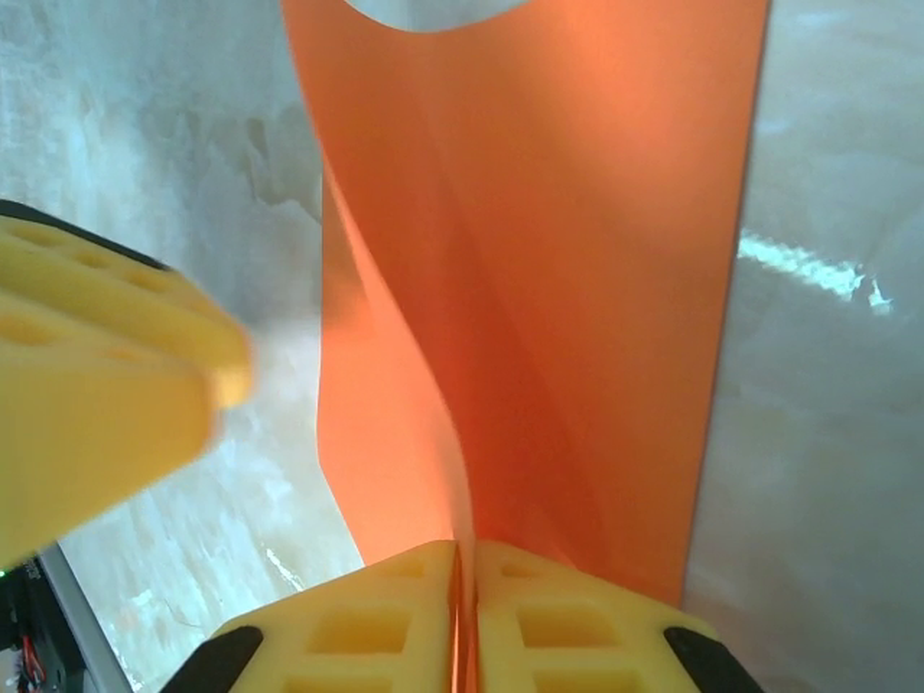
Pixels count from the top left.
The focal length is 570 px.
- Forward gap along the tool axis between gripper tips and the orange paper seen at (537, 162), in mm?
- 31 millimetres.
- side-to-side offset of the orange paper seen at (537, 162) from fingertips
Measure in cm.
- Right 1.2 centimetres.
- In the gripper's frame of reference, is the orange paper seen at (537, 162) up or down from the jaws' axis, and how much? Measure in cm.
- Up 6.0 centimetres.
